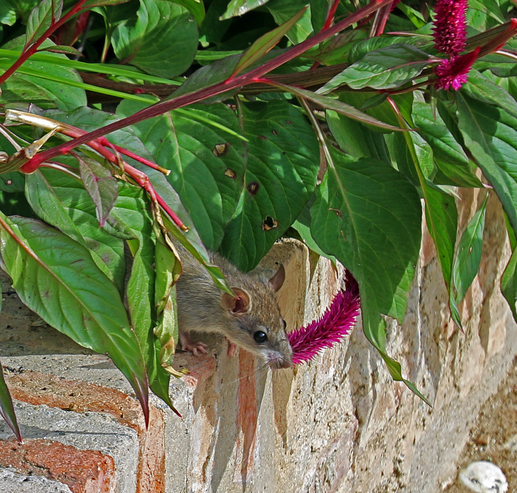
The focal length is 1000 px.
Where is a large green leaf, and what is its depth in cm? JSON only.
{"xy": [370, 236], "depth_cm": 47.8}
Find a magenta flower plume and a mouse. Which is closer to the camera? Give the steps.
Magenta flower plume: at (327, 324), depth ≈ 52.8 cm
Mouse: at (231, 311), depth ≈ 61.9 cm
Compare the depths: 52.8 < 61.9
Answer: magenta flower plume
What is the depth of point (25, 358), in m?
0.477
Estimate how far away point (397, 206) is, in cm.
48.0
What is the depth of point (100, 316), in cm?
40.3
